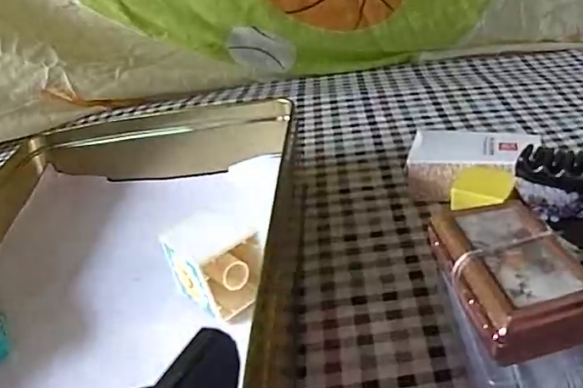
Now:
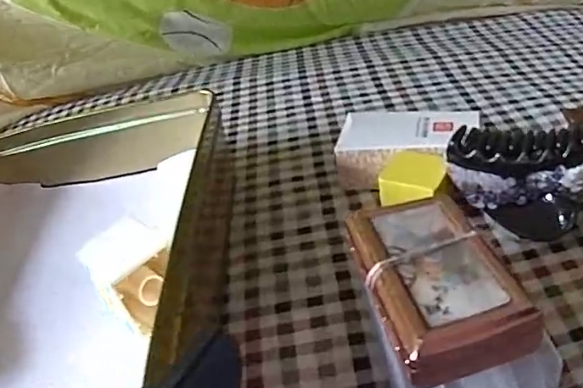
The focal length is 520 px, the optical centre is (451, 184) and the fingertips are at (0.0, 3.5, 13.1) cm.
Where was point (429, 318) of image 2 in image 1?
[515, 300]
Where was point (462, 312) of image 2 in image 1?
[544, 295]
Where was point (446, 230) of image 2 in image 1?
[524, 230]
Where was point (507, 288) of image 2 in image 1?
[582, 278]
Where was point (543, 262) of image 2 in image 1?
out of view
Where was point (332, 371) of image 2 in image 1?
[408, 357]
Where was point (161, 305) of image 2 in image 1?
[264, 286]
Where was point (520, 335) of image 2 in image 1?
out of view
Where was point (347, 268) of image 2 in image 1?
[420, 268]
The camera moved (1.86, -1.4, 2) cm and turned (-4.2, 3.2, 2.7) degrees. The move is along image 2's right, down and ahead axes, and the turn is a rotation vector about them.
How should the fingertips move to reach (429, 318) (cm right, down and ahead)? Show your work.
In image 1: (515, 300)
Lens distortion: small
Without the rotation = (515, 300) rotated by (4.2, -3.2, -2.7) degrees = (489, 258)
Shift in x = 489 − 429 = 60 px
Pixels from centre = 489 − 451 = 38 px
Depth = (focal length × move right − pixels from centre × move ahead) / shift = (520 × 1.86 − 38 × 2) / 60 = (967.2 − 76) / 60 = 891.2 / 60 = 14.9 cm
Right of the camera = (x − centre x) × depth / focal length = (429 − 451) × 14.9 / 520 = -0.6 cm
Down from the camera = (y − centre y) × depth / focal length = (318 − 184) × 14.9 / 520 = 3.8 cm
Offset = (right, down, depth) − fingertips = (-0.6, 3.8, 14.9) − (0.0, 3.5, 13.1) = (-0.6, 0.3, 1.8) cm
Would the fingertips close on that exact spot? no
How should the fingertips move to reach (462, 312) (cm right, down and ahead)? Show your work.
In image 1: (544, 295)
Lens distortion: small
Without the rotation = (544, 295) rotated by (4.2, -3.2, -2.7) degrees = (517, 251)
Shift in y = 251 − 312 = -61 px
Pixels from centre = 251 − 184 = 67 px
Depth = (focal length × move down − pixels from centre × move ahead) / shift = (520 × (-1.4) − 67 × 2) / (-61) = (-728 − 134) / (-61) = -862 / (-61) = 14.1 cm
Right of the camera = (x − centre x) × depth / focal length = (462 − 451) × 14.1 / 520 = 0.3 cm
Down from the camera = (y − centre y) × depth / focal length = (312 − 184) × 14.1 / 520 = 3.5 cm
Offset = (right, down, depth) − fingertips = (0.3, 3.5, 14.1) − (0.0, 3.5, 13.1) = (0.3, 0.0, 1.0) cm
Would the fingertips close on that exact spot? maybe
